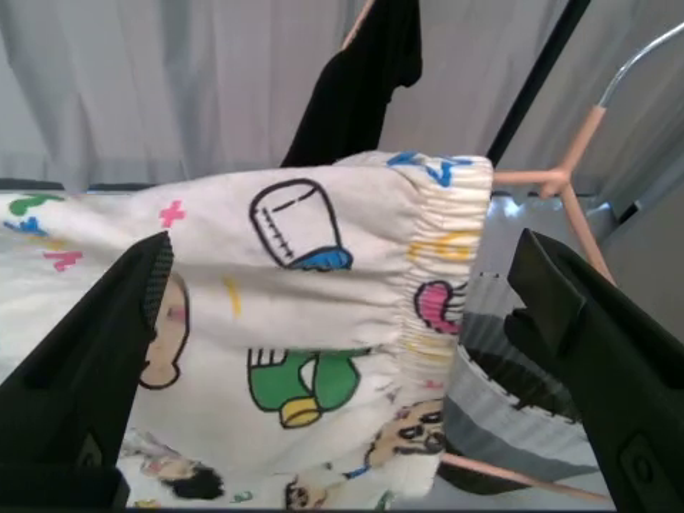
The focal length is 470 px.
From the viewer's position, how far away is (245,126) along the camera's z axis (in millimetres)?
1495

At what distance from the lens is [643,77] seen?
5.212ft

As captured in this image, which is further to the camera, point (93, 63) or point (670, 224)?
point (670, 224)

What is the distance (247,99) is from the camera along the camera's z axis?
4.650 ft

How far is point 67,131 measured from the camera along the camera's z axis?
136.4 centimetres

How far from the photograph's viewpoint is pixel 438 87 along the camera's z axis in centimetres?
151.0

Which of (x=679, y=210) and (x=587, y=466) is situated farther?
(x=679, y=210)

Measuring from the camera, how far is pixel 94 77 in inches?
50.02

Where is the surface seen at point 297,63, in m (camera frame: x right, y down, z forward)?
(-0.133, -0.570, 1.356)

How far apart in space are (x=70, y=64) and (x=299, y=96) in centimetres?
66.2

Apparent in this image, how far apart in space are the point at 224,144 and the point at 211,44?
0.35 meters

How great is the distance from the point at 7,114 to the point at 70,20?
384 mm

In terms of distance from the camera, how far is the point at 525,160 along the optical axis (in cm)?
175.4

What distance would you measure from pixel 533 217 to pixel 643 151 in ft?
1.50

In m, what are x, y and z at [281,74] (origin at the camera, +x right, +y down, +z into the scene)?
(-0.182, -0.545, 1.375)

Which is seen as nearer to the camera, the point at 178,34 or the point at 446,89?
the point at 178,34

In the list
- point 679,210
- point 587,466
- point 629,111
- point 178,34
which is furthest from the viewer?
point 629,111

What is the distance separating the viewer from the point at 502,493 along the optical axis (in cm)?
110.9

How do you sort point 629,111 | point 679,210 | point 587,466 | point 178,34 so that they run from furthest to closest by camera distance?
point 629,111 → point 679,210 → point 178,34 → point 587,466

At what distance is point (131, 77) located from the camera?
129.0cm

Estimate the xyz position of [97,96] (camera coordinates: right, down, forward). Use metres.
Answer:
(-0.725, -0.477, 1.315)

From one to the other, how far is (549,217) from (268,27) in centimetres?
127.1

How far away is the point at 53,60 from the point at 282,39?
0.64 metres
